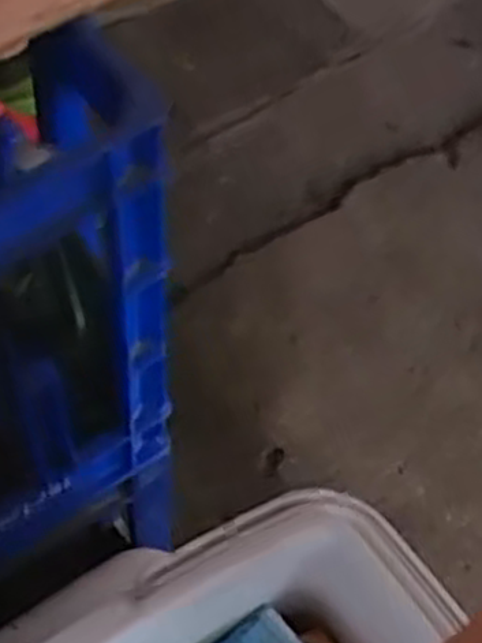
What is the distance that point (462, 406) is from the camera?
4.331 feet

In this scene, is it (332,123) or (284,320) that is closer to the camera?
(284,320)

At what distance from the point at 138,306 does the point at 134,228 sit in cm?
7.5

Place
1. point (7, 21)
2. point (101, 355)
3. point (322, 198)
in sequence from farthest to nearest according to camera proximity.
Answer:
point (322, 198), point (101, 355), point (7, 21)

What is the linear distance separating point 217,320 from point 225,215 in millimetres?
171

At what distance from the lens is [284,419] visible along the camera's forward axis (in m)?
1.29

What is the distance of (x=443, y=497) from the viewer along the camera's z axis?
49.16 inches

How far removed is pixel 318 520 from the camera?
51.2 centimetres

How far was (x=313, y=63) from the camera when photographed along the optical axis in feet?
5.43

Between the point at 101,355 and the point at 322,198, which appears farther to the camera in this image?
the point at 322,198

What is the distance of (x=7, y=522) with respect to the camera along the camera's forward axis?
0.77 m

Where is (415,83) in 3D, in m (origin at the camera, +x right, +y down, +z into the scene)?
(0.272, -0.365, 1.674)

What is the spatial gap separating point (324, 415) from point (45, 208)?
2.594 feet

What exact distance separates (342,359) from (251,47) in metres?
0.53

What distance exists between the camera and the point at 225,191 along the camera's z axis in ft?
4.86

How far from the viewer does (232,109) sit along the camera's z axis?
1.57m

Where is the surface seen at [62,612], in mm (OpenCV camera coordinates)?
(-126, 205, 721)

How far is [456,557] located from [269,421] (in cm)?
28.7

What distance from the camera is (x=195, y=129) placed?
59.47 inches

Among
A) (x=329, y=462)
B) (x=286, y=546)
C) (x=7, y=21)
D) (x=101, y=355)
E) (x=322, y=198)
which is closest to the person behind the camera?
(x=286, y=546)

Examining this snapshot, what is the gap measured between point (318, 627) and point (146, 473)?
0.958 feet

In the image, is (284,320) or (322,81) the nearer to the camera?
(284,320)

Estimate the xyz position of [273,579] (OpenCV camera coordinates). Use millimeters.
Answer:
(17, 135, 539)
